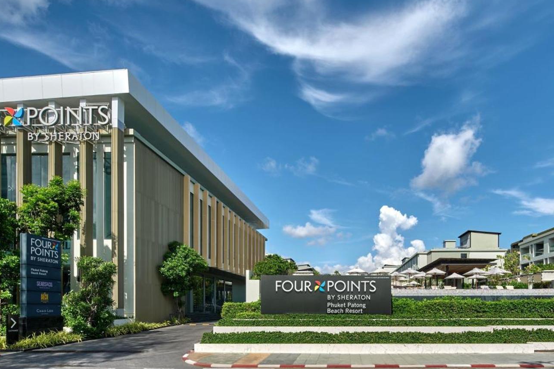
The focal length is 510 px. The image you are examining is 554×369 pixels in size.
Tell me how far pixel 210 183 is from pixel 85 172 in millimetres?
24225

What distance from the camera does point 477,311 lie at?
22640mm

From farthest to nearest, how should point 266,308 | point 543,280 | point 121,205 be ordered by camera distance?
point 543,280 → point 121,205 → point 266,308

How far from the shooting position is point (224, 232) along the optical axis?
60492 mm

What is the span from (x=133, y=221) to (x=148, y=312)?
661 cm

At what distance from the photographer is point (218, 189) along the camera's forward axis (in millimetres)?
60637

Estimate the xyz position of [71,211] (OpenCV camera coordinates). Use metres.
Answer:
(-11.38, 1.50, 29.59)

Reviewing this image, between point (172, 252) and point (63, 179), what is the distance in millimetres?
9864

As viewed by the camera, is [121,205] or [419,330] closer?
[419,330]

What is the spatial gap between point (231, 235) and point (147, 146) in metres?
28.2

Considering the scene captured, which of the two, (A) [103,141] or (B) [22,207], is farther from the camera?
(A) [103,141]

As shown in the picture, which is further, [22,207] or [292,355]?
[22,207]

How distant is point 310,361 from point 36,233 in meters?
17.4

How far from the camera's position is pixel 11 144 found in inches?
1409

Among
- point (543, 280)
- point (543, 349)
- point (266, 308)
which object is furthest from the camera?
point (543, 280)

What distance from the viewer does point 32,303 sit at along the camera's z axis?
24.4 meters

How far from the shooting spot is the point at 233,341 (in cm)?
2108

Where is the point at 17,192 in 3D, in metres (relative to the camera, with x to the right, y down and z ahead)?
(-16.89, 0.51, 35.03)

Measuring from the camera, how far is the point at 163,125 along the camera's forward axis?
129 feet

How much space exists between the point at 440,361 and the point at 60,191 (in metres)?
21.6

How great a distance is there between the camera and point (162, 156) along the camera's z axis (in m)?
41.4

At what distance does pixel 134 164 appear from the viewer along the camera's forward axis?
114 ft

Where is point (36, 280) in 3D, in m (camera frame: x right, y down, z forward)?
(-10.94, 4.39, 24.59)
